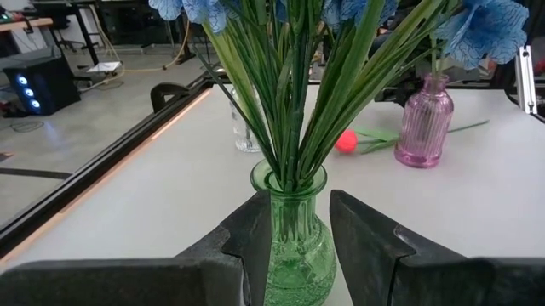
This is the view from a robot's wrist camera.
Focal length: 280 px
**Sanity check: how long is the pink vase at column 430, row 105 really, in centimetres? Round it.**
13 cm

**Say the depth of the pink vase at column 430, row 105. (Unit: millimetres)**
373 mm

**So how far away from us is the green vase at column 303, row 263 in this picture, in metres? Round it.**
0.19 m

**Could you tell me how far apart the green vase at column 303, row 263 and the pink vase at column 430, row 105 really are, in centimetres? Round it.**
30 cm

